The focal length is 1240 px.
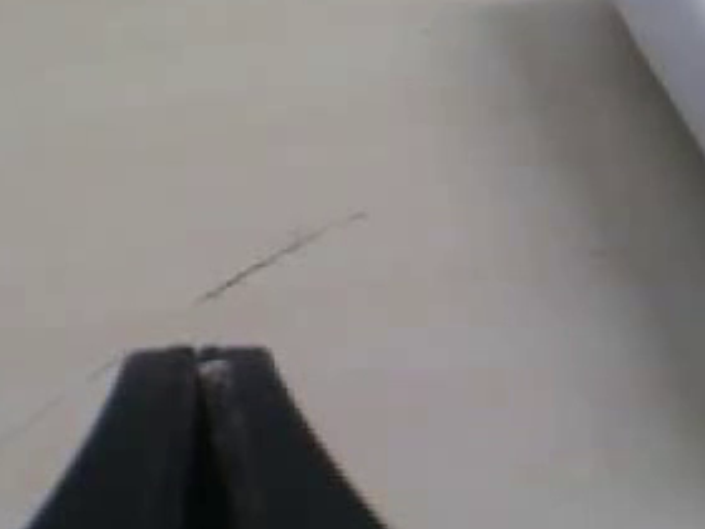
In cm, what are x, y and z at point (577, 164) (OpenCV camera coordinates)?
(7.3, -3.3, 41.9)

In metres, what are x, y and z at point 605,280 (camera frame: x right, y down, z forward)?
(0.073, 0.004, 0.379)

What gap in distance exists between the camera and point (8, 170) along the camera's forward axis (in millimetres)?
439

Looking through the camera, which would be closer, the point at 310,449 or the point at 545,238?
the point at 310,449

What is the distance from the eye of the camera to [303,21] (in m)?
0.501

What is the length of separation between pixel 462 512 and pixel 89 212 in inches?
6.62

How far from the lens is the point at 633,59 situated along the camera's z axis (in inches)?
18.19

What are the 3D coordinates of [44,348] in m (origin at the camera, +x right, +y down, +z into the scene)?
(-0.093, 0.026, 0.371)

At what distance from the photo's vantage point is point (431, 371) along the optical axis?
1.169 ft

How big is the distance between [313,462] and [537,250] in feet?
0.987

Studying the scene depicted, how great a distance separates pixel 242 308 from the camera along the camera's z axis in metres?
0.379

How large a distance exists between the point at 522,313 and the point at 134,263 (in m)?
0.121

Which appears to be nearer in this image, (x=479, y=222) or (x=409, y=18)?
(x=479, y=222)

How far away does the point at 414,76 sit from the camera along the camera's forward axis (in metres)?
0.464

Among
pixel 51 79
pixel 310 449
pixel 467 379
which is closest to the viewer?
pixel 310 449

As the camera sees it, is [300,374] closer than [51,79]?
Yes

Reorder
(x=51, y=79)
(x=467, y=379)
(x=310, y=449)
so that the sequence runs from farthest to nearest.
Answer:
(x=51, y=79), (x=467, y=379), (x=310, y=449)

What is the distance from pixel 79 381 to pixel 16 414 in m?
0.020

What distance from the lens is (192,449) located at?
0.097 m

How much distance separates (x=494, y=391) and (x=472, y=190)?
8.6 cm

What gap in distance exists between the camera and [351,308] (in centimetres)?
37.6

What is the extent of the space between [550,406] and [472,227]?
73mm

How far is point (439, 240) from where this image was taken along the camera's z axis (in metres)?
0.395
